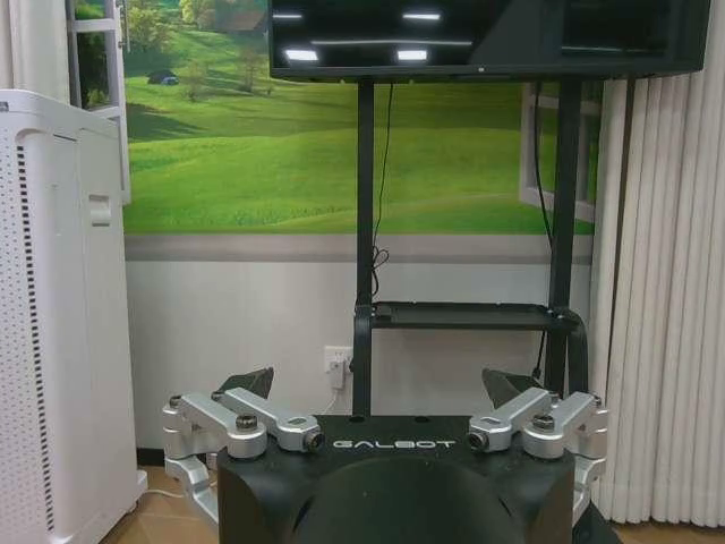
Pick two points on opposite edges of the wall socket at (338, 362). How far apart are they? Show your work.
Real size: about 12.6 cm
Opposite edges: (338, 347), (338, 389)
Size in the image = 389 - 347 = 42 px
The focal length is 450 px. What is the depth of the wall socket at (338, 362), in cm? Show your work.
Depth = focal length * real size / size in the image = 450 * 12.6 / 42 = 135.0 cm
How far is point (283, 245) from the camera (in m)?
1.342
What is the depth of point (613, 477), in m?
1.159
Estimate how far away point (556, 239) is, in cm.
115.7
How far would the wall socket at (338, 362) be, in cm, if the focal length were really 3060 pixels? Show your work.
Depth = focal length * real size / size in the image = 3060 * 12.6 / 42 = 918.0 cm
